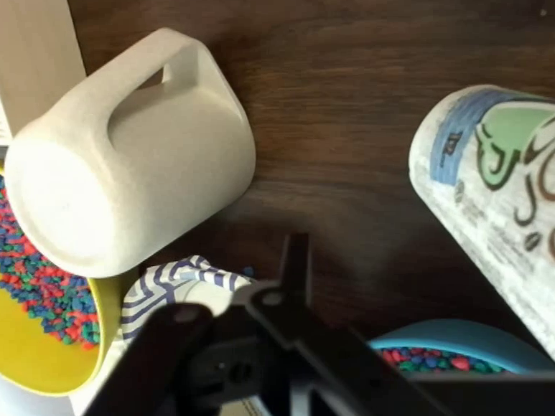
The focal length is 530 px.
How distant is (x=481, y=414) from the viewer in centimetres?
8.6

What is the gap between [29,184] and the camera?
254 millimetres

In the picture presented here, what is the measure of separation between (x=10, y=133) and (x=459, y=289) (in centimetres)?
26.4

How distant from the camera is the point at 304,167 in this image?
11.81 inches

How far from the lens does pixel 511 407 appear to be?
87mm

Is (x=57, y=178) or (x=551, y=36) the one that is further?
(x=57, y=178)

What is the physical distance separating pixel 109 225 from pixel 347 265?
13.8 cm

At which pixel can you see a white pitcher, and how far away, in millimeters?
(182, 139), 263 millimeters

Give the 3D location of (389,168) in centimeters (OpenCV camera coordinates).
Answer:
(5.9, -2.1, 27.3)

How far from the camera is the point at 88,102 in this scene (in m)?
0.231

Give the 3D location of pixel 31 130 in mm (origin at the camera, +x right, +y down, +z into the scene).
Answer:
(-106, -34, 240)

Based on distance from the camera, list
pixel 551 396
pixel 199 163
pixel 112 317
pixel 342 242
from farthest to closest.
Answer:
1. pixel 112 317
2. pixel 342 242
3. pixel 199 163
4. pixel 551 396

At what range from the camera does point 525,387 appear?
91 millimetres

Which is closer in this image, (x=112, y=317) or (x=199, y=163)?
(x=199, y=163)

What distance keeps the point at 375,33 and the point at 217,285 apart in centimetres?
16.5

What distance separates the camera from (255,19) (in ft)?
0.913

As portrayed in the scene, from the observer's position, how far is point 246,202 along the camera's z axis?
33.1 centimetres

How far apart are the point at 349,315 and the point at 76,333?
0.689 ft
